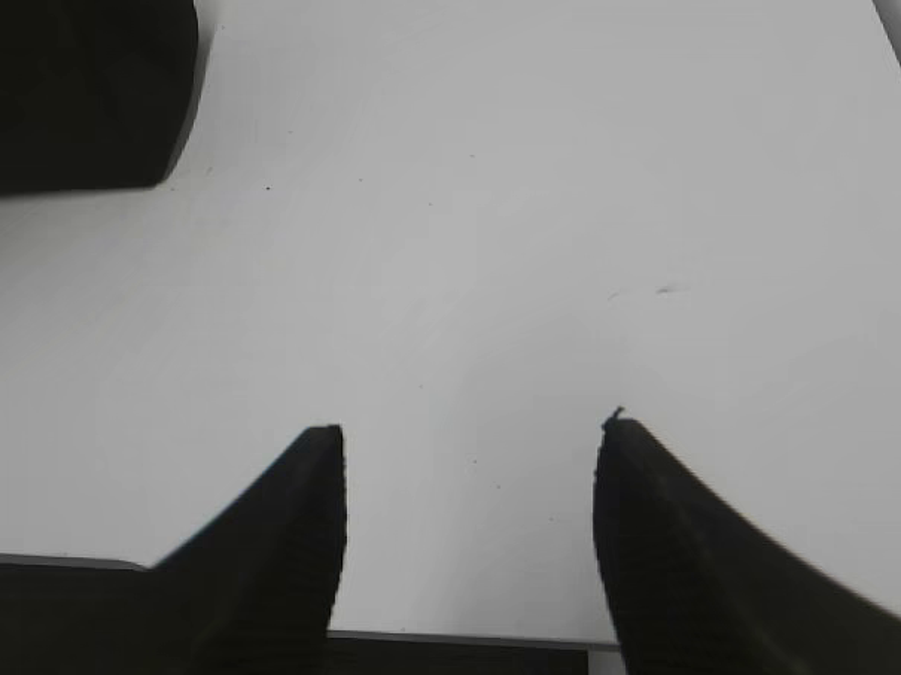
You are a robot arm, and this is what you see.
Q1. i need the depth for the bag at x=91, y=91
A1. Approx. 14.9 in

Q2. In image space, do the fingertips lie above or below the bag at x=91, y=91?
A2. Below

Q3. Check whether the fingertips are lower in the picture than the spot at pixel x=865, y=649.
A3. No

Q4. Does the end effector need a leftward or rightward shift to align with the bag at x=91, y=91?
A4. Left

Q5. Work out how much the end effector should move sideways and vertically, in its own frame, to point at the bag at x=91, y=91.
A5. 7.5 in to the left / 1.1 in up

